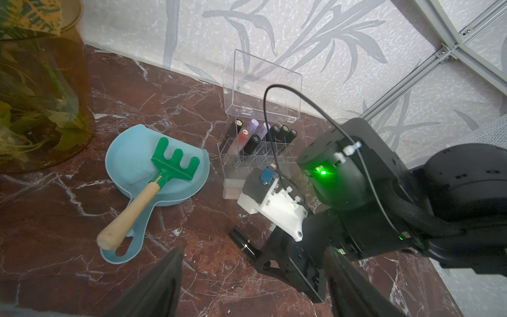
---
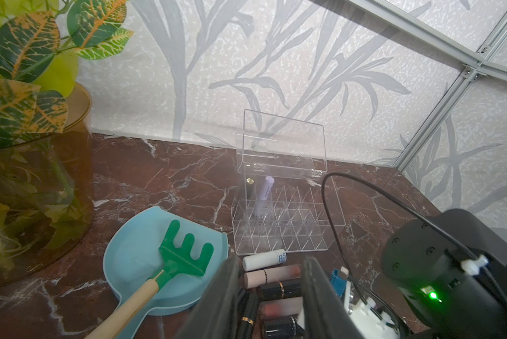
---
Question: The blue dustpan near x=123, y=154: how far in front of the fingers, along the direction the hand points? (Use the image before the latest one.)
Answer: 0.190 metres

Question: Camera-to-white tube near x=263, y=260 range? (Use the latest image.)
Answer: 0.319 metres

